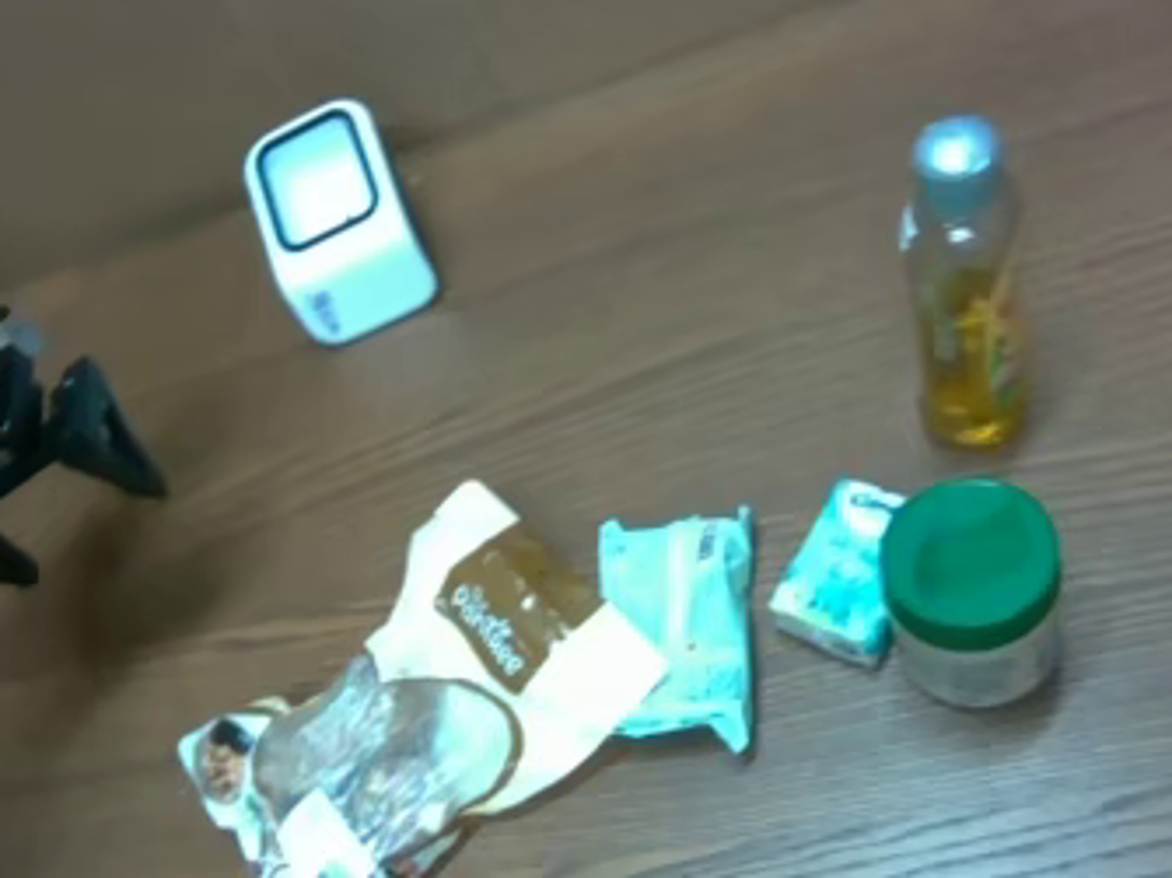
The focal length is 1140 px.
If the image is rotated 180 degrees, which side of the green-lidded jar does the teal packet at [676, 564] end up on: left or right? Right
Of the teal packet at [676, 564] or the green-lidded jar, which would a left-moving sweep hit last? The teal packet
